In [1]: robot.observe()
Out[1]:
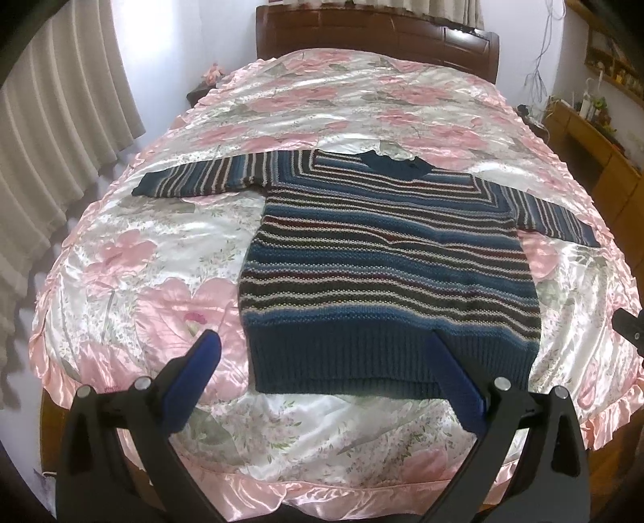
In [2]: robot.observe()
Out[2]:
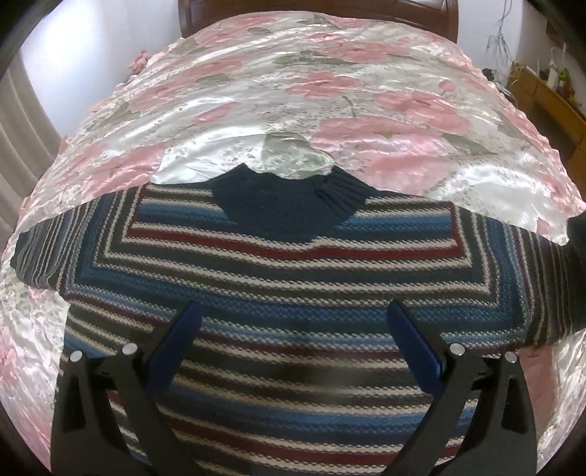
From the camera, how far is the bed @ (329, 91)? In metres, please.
0.394 m

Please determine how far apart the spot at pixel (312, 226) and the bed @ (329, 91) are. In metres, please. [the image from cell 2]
0.342 m

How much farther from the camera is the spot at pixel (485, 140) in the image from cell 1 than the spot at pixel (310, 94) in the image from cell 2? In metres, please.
0.282 m

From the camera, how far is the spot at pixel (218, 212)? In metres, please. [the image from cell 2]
0.249 m

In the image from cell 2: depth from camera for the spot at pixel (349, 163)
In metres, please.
0.279 m

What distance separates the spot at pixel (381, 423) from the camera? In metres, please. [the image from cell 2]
0.128 m

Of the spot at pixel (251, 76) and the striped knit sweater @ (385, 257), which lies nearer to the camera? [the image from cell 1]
the striped knit sweater @ (385, 257)

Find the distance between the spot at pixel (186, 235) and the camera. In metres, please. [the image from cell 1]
0.396 m

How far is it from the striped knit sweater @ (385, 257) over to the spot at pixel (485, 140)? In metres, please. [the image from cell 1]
0.723 m

